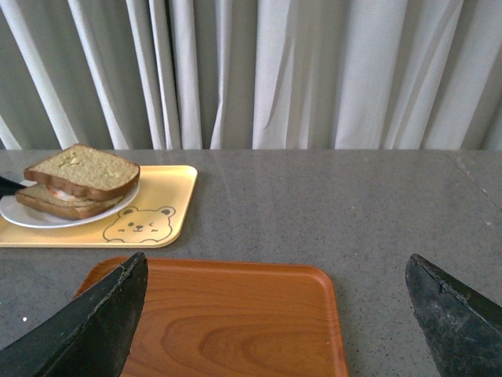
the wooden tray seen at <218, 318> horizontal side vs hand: left
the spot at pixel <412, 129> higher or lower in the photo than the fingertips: higher
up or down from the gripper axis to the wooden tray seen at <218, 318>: down
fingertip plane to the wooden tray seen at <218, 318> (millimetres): 156
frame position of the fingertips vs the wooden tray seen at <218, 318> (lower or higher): higher
